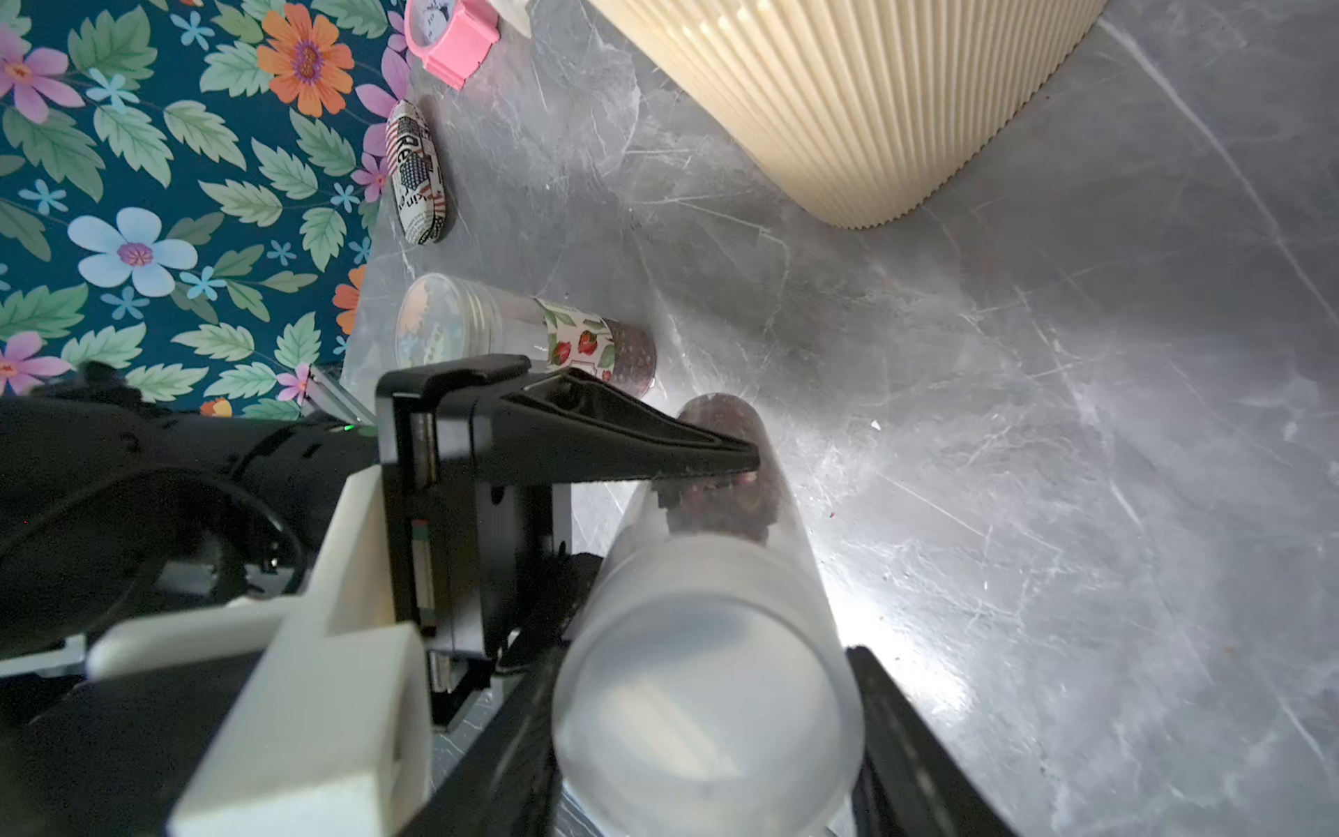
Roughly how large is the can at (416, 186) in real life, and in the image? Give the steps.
Real span ≈ 15.7 cm
Opposite edges: (398, 104), (430, 243)
Span in the image = √((430 - 398)² + (243 - 104)²) = 143 px
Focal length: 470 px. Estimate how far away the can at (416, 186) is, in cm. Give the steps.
Distance from the camera = focal length × real span / span in the image = 470 × 15.7 / 143 = 51.6 cm
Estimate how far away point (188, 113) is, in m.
0.503
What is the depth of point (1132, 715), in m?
0.227
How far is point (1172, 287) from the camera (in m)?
0.226
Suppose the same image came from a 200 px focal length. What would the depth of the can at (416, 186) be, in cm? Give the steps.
Distance from the camera = focal length × real span / span in the image = 200 × 15.7 / 143 = 22.0 cm
